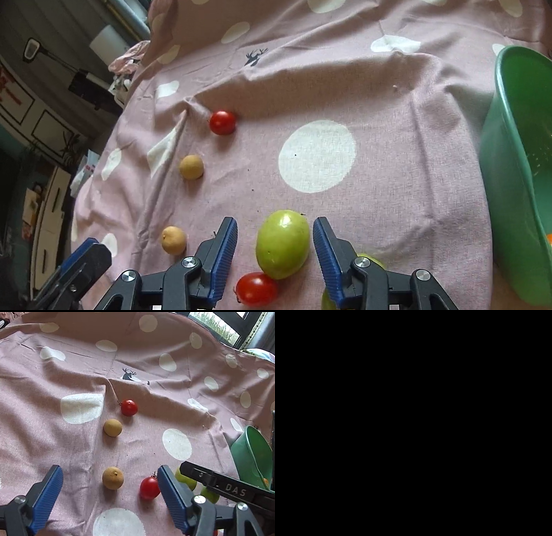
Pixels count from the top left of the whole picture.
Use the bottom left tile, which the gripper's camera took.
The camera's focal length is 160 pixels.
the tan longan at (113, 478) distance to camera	17.0cm
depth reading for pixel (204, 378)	53.7cm
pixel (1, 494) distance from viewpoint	10.2cm
